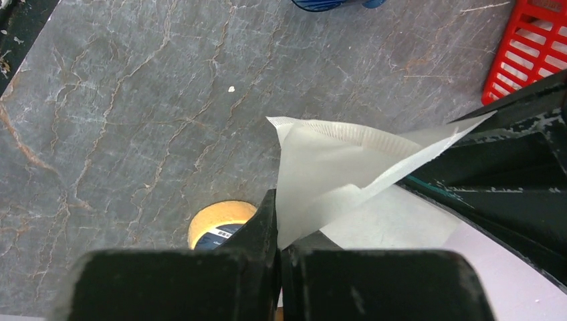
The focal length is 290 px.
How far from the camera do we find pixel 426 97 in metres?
0.394

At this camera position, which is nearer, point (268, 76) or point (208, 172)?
point (268, 76)

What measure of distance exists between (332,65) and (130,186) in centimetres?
27.4

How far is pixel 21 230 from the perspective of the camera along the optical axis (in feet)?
1.092

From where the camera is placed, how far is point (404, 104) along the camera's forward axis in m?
0.388

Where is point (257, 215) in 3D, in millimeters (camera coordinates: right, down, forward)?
(-9, 20, 107)

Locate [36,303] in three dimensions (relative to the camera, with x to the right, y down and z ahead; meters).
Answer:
(-0.355, 0.206, 0.413)

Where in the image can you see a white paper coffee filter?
(321, 167)

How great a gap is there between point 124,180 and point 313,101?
0.241 metres

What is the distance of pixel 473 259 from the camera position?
57.3cm

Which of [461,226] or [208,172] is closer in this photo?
[208,172]

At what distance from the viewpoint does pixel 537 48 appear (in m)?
0.317

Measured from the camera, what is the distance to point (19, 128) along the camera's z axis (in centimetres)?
26.5

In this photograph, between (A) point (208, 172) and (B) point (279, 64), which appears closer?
(B) point (279, 64)

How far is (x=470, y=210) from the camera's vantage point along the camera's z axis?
12.5 centimetres

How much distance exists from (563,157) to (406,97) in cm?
32.2

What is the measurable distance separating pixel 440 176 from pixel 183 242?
1.263 feet

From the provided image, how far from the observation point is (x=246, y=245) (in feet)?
0.261
